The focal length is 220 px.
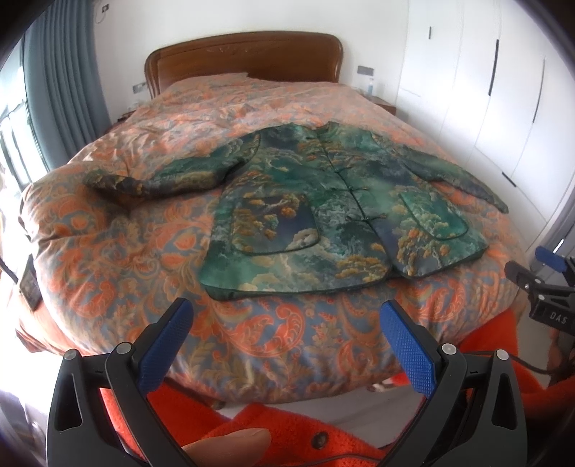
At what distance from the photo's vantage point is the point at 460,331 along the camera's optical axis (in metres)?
0.268

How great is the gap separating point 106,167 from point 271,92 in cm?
113.4

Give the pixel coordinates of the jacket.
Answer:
[316, 212]

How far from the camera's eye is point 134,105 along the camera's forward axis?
1518 mm

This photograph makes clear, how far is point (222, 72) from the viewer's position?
143.7 centimetres

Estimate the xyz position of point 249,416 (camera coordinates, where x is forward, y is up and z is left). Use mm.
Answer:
(205, -232, 48)

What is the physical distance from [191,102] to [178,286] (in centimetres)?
134.8

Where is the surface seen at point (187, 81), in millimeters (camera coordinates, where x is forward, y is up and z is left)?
(1269, 1176, 763)

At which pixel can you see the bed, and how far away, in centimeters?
(119,230), 36.4 centimeters

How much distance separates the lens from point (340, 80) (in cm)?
178.8

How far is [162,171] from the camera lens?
489 mm

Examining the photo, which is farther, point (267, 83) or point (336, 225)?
point (267, 83)

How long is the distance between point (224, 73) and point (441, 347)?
205.2cm

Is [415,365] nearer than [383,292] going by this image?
Yes

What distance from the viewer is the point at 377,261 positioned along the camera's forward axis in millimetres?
303

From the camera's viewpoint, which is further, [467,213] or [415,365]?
[467,213]

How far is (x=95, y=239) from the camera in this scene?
0.304m

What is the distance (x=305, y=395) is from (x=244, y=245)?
0.242m

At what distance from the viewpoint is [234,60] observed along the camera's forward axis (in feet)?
4.582
